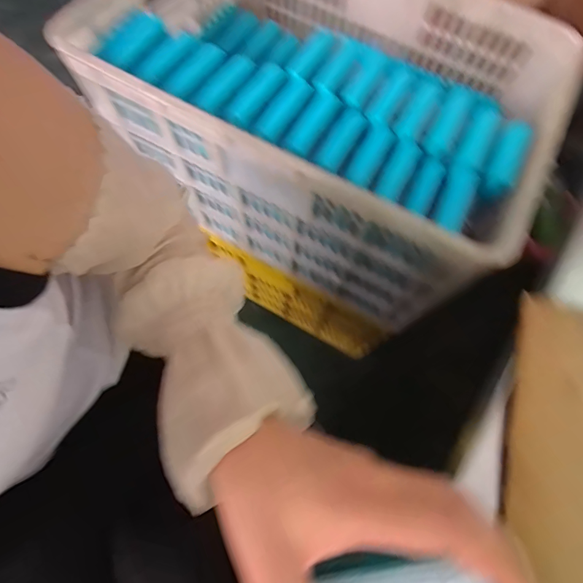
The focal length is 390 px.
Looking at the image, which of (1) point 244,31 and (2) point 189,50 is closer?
(2) point 189,50

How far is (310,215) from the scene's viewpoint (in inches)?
20.08

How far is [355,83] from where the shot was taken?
0.48m

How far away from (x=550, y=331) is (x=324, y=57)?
1.426ft

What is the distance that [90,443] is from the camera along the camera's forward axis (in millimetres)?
381

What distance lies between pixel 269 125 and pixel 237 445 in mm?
369

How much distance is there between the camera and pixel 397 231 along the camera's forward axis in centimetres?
42.9

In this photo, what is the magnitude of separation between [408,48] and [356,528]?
0.71 meters

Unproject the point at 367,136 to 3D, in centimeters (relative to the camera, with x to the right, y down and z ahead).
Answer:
(9.6, -19.7, 46.2)

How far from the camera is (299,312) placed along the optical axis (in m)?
0.99

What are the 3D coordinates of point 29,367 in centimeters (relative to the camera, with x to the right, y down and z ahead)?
(-12.4, 3.5, 19.7)

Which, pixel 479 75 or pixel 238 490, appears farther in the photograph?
pixel 479 75

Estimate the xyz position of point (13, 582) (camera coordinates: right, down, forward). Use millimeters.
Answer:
(-259, 269, 409)

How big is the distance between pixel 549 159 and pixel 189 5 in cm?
60.6

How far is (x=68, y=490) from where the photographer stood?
1.268 feet

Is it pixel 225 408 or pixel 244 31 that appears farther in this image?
pixel 244 31

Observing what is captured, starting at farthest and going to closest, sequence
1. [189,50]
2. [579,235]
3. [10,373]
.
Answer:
[189,50] → [579,235] → [10,373]

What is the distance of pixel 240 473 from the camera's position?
0.668 feet

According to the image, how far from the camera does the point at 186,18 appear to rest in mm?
627

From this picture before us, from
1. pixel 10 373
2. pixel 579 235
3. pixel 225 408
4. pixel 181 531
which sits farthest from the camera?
pixel 181 531

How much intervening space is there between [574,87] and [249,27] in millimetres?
531

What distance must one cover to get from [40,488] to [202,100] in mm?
425

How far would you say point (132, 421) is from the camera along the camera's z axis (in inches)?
15.55
